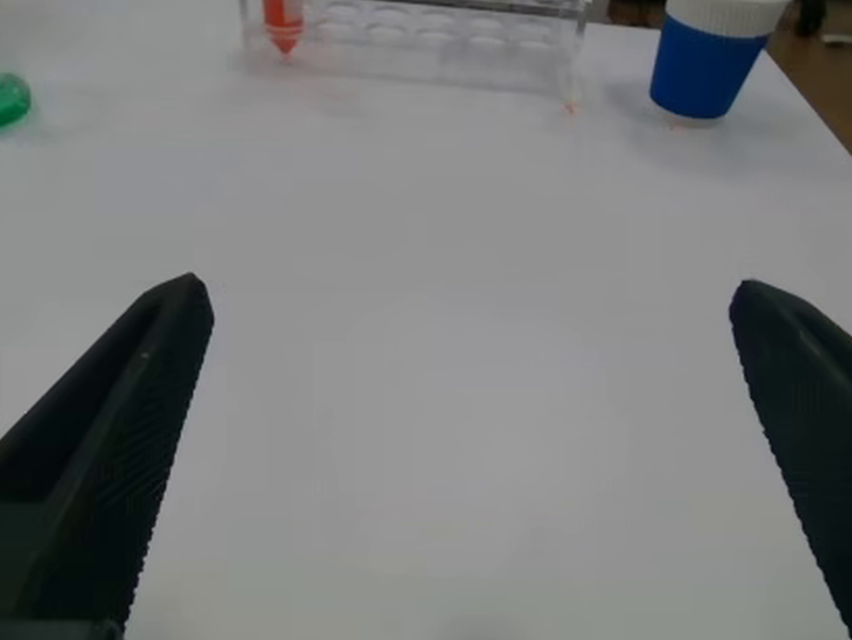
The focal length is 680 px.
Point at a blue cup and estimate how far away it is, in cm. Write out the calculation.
Location: (728, 1)
Edges: (660, 32), (760, 51)
Apparent size = √((760 - 660)² + (51 - 32)²) = 102 px
Actual size ≈ 6.6 cm
Depth = focal length · actual size / apparent size = 680 · 6.6 / 102 = 44.0 cm
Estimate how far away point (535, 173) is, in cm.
42.2
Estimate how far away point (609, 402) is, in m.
0.291
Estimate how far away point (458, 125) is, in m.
0.460
